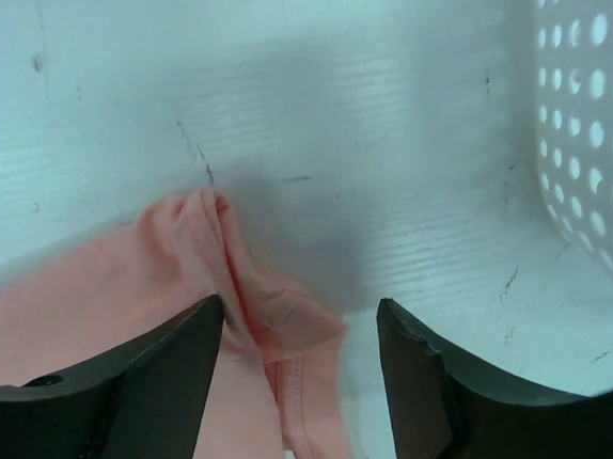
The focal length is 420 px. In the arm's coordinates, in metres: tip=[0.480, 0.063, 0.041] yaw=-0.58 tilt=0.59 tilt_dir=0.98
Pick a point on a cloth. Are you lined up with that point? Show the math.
Cloth: pixel (113, 288)
Spot straight below the gripper: (300, 291)
Offset right in the picture ≈ -0.075 m
Offset up in the picture ≈ 0.001 m
Picture right, in the arm's axes = (cos(yaw), sin(yaw)) = (cos(-0.58), sin(-0.58)) = (0.836, -0.548)
Picture up, in the arm's axes = (-sin(yaw), cos(yaw)) = (0.548, 0.836)
Move = offset right * picture right + offset up * picture up = -0.075 * (0.836, -0.548) + 0.001 * (0.548, 0.836) = (-0.062, 0.042) m
New position = tip + move = (0.480, 0.063) + (-0.062, 0.042) = (0.418, 0.105) m
Distance to move = sqrt((-0.062)^2 + 0.042^2) = 0.075 m
Lined up (within 0.02 m)? 0.075 >= 0.02, so no
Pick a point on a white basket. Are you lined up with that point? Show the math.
White basket: pixel (597, 47)
Spot straight below the gripper: (300, 291)
Offset right in the picture ≈ 0.072 m
Offset up in the picture ≈ 0.080 m
Picture right, in the arm's axes = (cos(yaw), sin(yaw)) = (cos(-0.58), sin(-0.58)) = (0.836, -0.548)
Picture up, in the arm's axes = (-sin(yaw), cos(yaw)) = (0.548, 0.836)
Move = offset right * picture right + offset up * picture up = 0.072 * (0.836, -0.548) + 0.080 * (0.548, 0.836) = (0.104, 0.027) m
New position = tip + move = (0.480, 0.063) + (0.104, 0.027) = (0.584, 0.090) m
Distance to move = sqrt(0.104^2 + 0.027^2) = 0.107 m
Lined up (within 0.02 m)? 0.107 >= 0.02, so no
